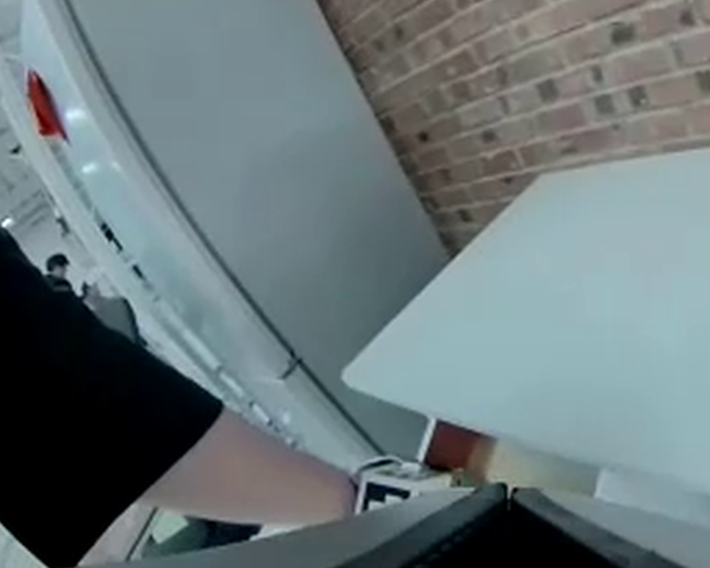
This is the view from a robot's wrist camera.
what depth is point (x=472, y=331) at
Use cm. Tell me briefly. It's about 49.8 cm away.
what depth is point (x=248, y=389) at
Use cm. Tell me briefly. It's about 123.7 cm away.
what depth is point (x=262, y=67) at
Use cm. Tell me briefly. It's about 82.8 cm away.
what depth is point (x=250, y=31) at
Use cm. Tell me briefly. It's about 81.0 cm away.
